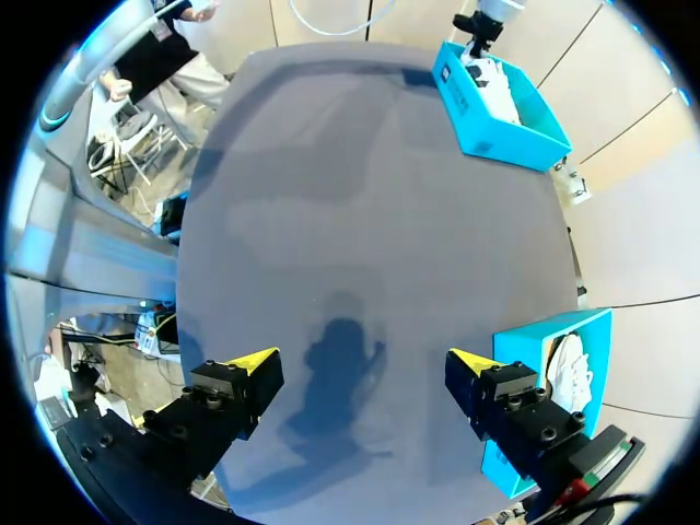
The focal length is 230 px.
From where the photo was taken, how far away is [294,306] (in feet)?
1.24

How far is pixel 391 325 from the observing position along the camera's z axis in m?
0.39

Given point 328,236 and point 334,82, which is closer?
point 328,236

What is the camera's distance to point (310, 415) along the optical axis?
0.35 meters

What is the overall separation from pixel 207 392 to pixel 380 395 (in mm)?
361

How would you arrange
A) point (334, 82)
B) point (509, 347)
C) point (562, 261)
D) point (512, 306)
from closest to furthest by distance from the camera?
point (509, 347) → point (512, 306) → point (562, 261) → point (334, 82)

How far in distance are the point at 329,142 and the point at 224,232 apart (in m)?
0.29

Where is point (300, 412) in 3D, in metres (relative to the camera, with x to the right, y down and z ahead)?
(-0.118, 0.261, 0.347)

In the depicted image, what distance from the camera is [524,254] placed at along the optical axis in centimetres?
43.3

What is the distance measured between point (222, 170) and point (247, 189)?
0.330ft

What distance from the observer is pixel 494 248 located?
0.43m

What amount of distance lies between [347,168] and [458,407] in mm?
526

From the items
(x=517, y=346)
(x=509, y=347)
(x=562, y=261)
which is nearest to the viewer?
(x=517, y=346)

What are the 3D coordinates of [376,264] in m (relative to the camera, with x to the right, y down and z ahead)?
(0.020, -0.009, 0.402)

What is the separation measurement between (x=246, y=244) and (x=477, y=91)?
569 millimetres

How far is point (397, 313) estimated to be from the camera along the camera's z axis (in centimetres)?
39.1

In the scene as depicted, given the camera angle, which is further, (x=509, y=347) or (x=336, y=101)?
(x=336, y=101)

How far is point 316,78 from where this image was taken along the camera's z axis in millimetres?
477

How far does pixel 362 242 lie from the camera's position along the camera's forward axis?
407mm

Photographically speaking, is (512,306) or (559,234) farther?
(559,234)

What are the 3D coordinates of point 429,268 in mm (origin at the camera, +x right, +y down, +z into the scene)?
(117, -1, 408)

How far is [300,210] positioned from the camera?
407 mm

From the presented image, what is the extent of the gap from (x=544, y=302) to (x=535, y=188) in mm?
303
